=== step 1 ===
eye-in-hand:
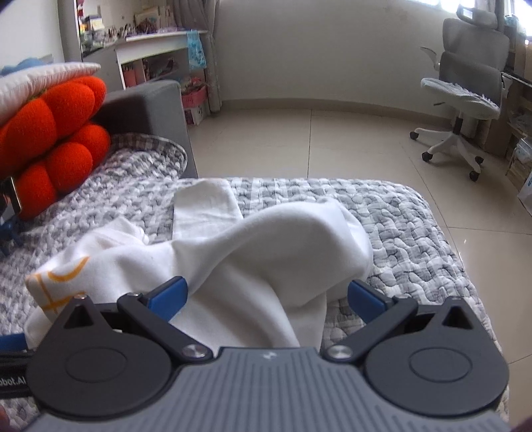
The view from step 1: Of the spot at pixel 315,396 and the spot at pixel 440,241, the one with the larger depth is the spot at pixel 440,241.
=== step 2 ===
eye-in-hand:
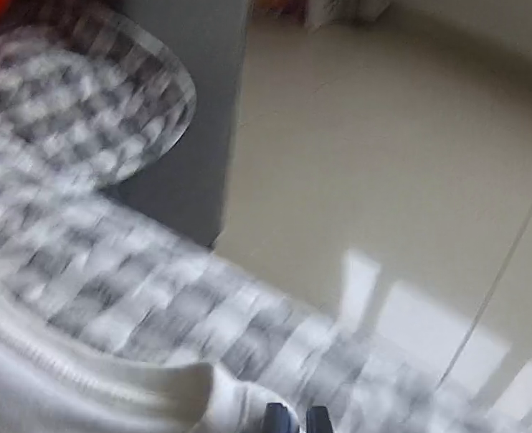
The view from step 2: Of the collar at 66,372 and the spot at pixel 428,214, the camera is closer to the collar at 66,372.
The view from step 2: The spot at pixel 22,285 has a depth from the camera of 21.6 centimetres.
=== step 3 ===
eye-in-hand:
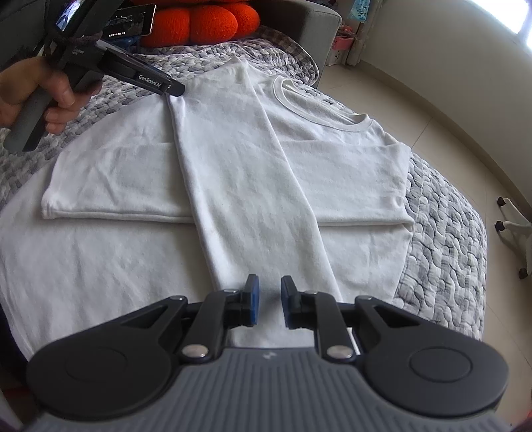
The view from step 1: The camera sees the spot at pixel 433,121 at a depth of 167.6 centimetres.
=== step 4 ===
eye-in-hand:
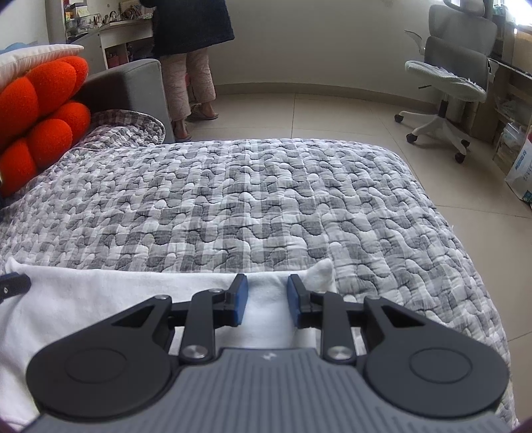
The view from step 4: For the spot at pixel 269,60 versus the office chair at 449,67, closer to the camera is the office chair at 449,67.
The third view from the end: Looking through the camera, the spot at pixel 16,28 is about 45.3 centimetres away.
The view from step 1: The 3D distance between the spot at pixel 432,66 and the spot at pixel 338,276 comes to 220.9 centimetres.
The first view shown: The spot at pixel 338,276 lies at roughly 15.7 centimetres from the camera.
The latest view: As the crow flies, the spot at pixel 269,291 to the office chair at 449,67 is 176.1 centimetres.
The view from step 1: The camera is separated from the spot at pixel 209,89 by 177.6 centimetres.
